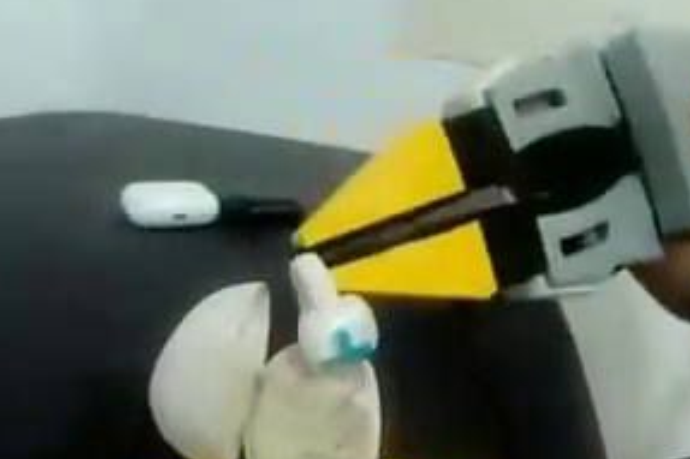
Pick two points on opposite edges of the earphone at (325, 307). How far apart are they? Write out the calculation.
Real size: about 1.6 cm
Endpoints: (299, 311), (366, 303)
Size in the image = sqrt((366 - 299)^2 + (311 - 303)^2) = 67 px
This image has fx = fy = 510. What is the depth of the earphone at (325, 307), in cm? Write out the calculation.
Distance = focal length * real size / size in the image = 510 * 1.6 / 67 = 12.2 cm
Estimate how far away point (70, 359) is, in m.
0.161
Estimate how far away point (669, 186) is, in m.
0.144
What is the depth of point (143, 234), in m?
0.283
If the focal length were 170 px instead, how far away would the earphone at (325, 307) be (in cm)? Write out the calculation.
Distance = focal length * real size / size in the image = 170 * 1.6 / 67 = 4.1 cm
